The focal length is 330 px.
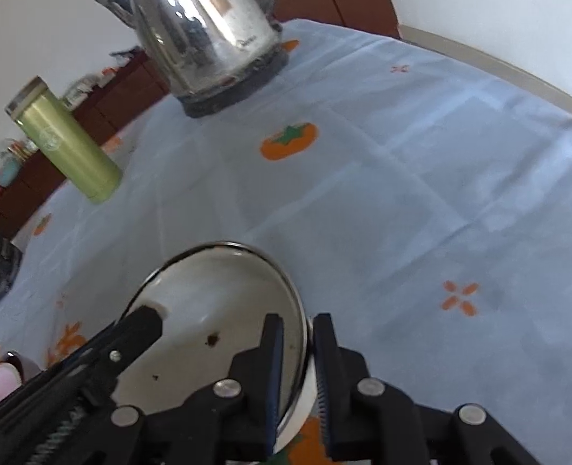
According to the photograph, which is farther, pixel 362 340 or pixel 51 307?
pixel 51 307

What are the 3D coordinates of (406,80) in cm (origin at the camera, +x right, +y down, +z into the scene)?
(10.4, -13.3, 25.4)

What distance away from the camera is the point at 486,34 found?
1.24 m

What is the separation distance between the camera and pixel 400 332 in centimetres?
13.9

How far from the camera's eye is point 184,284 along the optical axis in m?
0.15

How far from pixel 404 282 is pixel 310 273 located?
0.05m

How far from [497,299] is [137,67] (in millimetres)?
2126

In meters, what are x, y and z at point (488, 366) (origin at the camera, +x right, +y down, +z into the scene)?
(0.084, 0.055, 0.111)

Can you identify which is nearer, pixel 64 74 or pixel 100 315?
pixel 100 315

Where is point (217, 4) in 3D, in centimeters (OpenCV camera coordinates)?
(-7.8, -25.8, 30.6)

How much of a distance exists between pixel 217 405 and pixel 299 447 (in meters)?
0.08

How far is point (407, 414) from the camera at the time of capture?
64mm

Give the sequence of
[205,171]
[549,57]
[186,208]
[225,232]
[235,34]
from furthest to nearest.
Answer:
[549,57]
[235,34]
[205,171]
[186,208]
[225,232]

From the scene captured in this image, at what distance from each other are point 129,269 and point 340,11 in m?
2.18

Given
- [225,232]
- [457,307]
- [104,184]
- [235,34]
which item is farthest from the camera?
[104,184]

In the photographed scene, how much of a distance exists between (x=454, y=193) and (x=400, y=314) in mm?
77

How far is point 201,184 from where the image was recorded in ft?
0.94

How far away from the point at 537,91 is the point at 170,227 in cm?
168.5

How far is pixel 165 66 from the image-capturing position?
36.8 centimetres

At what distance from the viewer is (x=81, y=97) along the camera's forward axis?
1786 millimetres

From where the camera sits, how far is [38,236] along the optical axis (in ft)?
1.53

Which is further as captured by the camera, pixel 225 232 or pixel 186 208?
pixel 186 208

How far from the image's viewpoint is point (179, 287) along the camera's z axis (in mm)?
154
